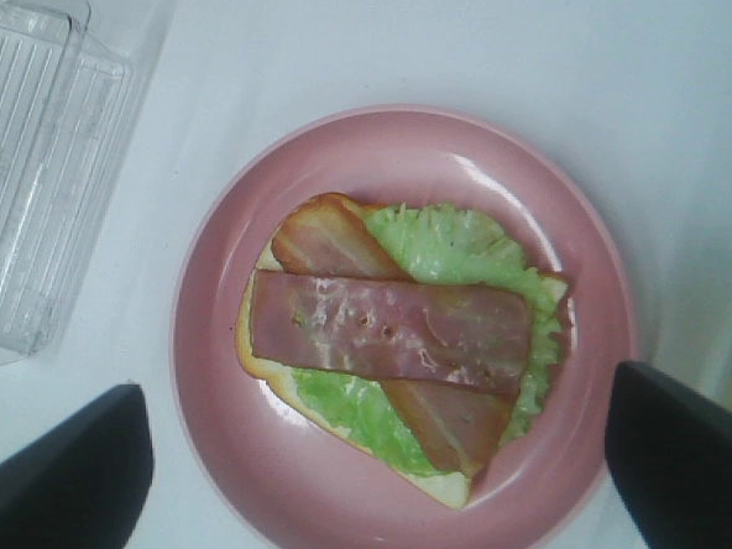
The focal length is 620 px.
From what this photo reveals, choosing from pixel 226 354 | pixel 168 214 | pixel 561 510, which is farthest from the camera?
pixel 168 214

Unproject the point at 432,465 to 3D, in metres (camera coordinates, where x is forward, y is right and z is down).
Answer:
(0.261, 0.028, 0.079)

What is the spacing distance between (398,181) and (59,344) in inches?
8.10

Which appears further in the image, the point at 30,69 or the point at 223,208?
the point at 30,69

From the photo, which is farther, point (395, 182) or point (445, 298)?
point (395, 182)

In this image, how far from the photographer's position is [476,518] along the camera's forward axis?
278mm

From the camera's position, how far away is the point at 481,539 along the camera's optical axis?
10.64 inches

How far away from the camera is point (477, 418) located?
25.6cm

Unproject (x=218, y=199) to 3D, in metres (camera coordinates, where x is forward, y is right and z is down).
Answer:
(0.284, -0.068, -0.034)

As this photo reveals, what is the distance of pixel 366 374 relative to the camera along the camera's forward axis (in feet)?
0.877

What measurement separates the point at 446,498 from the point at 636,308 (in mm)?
117

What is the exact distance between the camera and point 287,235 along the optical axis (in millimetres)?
278

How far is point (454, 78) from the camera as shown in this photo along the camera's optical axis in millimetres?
296

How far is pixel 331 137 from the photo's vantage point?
0.926ft

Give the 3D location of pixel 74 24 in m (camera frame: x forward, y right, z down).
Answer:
(0.294, -0.138, -0.119)

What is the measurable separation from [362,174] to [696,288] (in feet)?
0.510

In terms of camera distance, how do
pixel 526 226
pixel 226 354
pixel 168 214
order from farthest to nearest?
1. pixel 168 214
2. pixel 226 354
3. pixel 526 226

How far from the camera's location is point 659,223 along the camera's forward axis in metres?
0.273

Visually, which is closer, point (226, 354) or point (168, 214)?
point (226, 354)

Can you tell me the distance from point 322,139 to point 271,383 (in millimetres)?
114

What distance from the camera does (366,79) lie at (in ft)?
1.003

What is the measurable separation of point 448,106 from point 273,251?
4.29 inches

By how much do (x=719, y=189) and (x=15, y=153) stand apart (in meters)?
0.361
